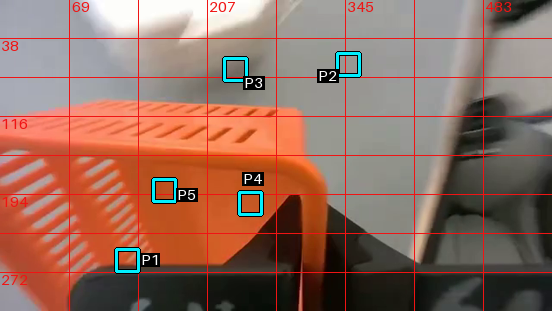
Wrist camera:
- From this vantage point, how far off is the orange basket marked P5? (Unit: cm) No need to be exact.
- About 17 centimetres.
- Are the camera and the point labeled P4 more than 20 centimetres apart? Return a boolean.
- False
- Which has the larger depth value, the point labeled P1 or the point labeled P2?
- The point labeled P2.
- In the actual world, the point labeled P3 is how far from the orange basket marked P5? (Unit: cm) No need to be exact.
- About 16 centimetres.
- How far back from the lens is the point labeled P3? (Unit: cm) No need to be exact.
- About 28 centimetres.
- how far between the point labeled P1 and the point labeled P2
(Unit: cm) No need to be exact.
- About 28 centimetres.
